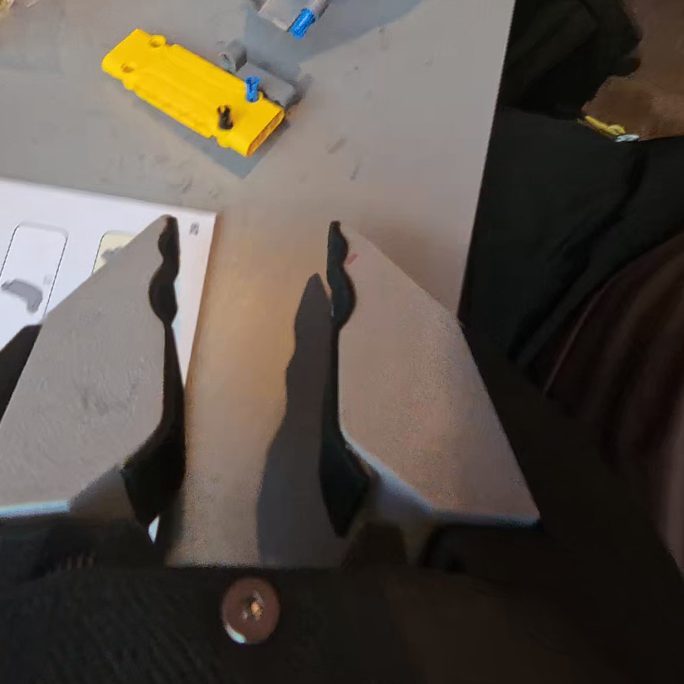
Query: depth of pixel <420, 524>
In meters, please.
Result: 0.071 meters
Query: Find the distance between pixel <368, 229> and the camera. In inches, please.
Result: 7.3 inches
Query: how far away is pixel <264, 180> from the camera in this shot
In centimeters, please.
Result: 17.9 centimeters
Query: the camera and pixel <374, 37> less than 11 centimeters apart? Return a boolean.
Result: false
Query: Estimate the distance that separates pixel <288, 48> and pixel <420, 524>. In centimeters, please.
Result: 19.5 centimeters
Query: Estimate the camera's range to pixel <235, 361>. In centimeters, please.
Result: 16.4 centimeters
